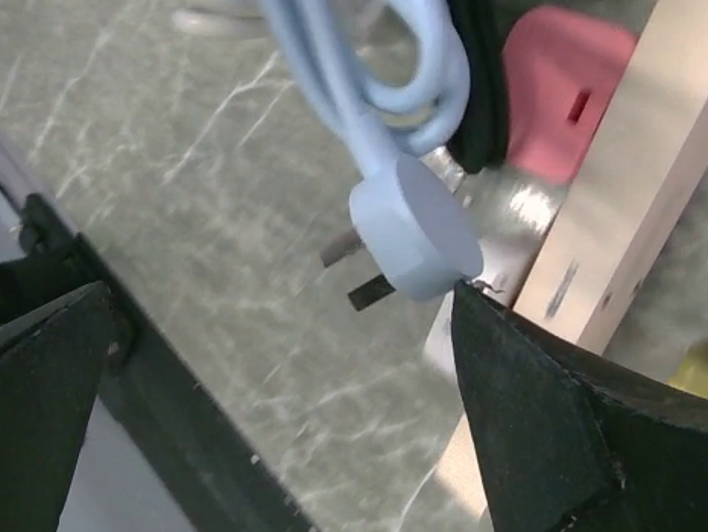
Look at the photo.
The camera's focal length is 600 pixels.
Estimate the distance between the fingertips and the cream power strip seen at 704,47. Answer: 159 millimetres away.
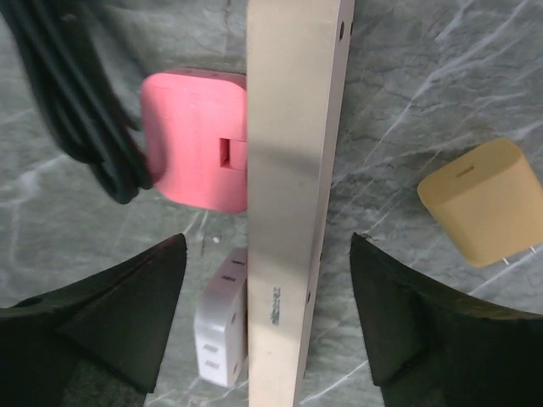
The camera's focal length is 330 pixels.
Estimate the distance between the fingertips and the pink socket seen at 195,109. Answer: 66 millimetres away.
